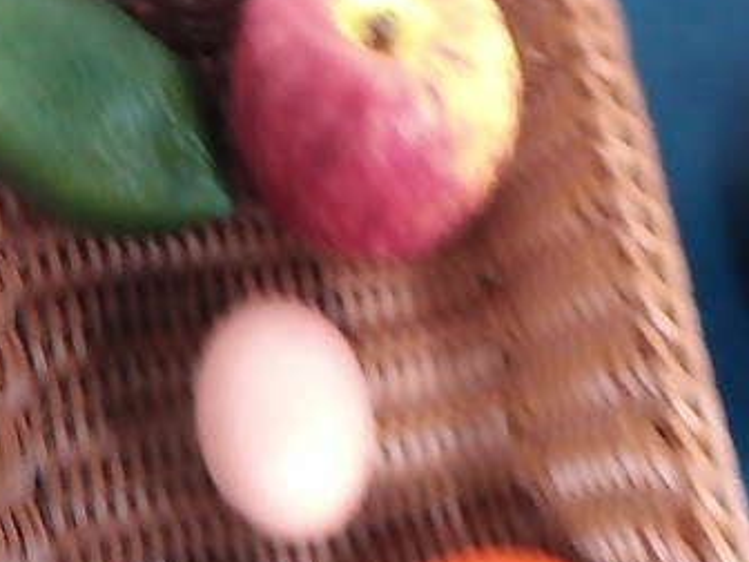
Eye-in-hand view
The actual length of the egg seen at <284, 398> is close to 0.060 m.
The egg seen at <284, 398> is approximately 0.043 m in width.
